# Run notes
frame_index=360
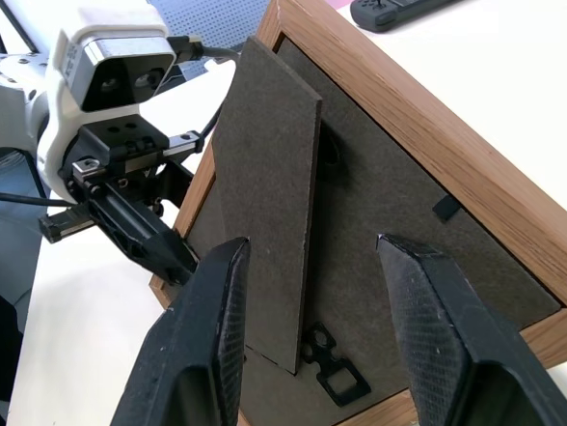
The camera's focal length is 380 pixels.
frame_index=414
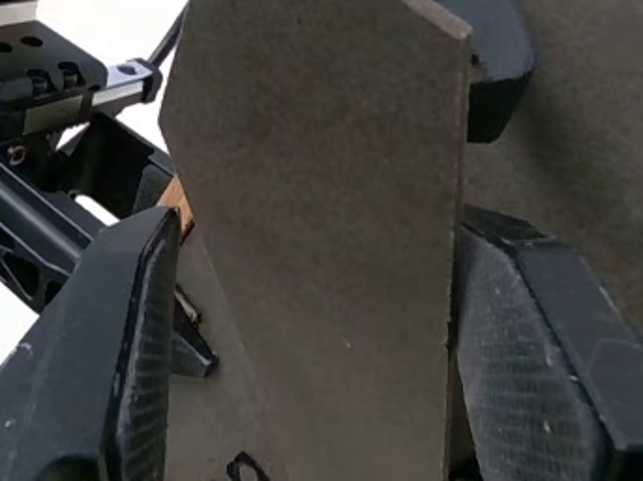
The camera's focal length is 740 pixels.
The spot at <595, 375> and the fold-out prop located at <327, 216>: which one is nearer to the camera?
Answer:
the spot at <595, 375>
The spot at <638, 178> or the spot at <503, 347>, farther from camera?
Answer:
the spot at <638, 178>
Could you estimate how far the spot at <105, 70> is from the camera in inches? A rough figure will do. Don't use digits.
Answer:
eight inches
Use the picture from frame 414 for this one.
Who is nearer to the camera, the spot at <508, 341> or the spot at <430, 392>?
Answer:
the spot at <508, 341>
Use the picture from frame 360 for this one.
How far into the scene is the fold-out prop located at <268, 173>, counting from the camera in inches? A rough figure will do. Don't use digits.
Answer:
five inches
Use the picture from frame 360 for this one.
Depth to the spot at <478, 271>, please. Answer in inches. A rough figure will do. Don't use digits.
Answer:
four inches
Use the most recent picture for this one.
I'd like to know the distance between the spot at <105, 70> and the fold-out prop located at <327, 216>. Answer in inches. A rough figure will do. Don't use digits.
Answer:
four inches
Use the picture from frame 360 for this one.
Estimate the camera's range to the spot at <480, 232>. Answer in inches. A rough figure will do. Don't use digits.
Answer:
four inches
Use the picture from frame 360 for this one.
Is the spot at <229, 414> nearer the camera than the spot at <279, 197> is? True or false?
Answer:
true
